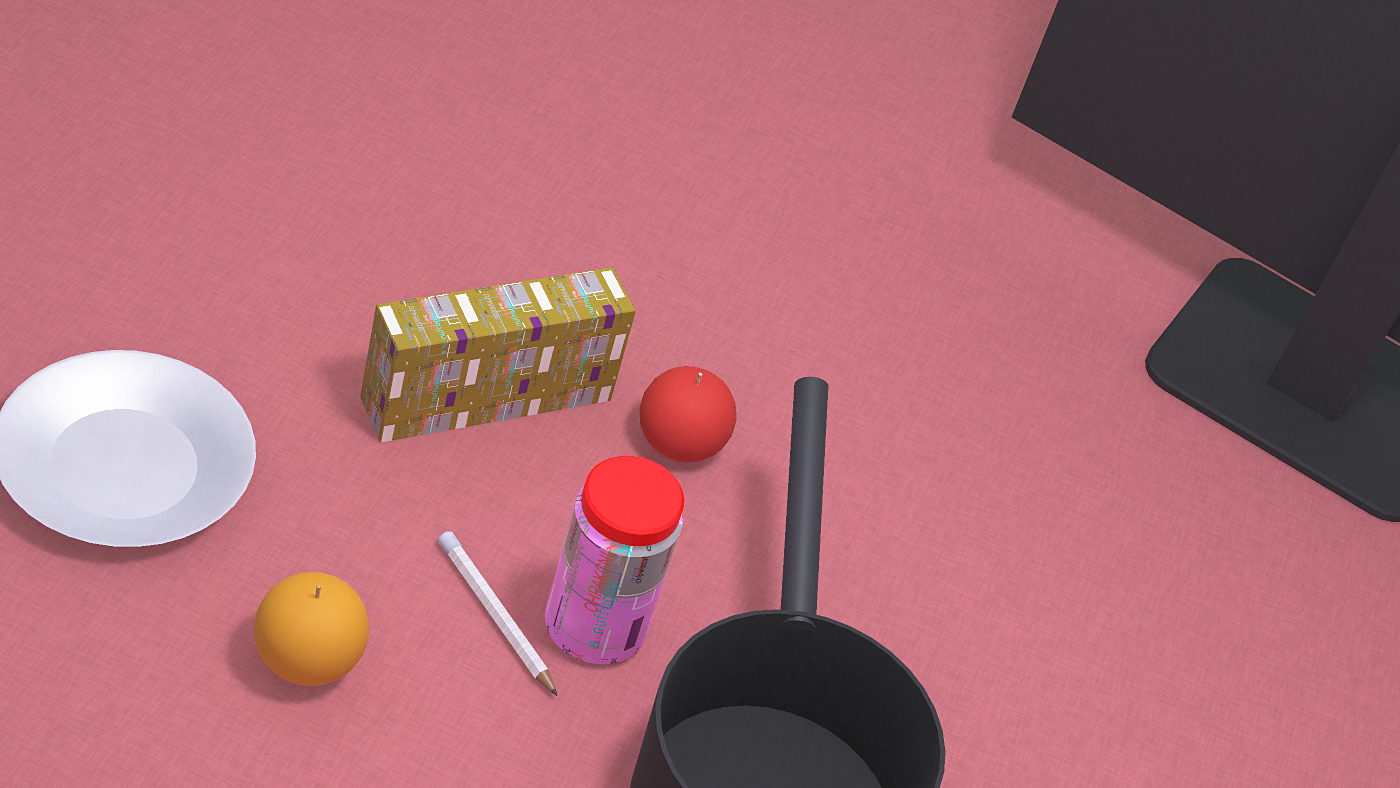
Along the viewing direction, how far away is the jar at (614, 559) in metres? -> 1.50 metres
Along the viewing direction, how far away is the pencil at (496, 610) in metres? -> 1.58 metres
Work out how far the plate at (125, 448) is from the camera's viewpoint. Answer in metres. -> 1.61 metres
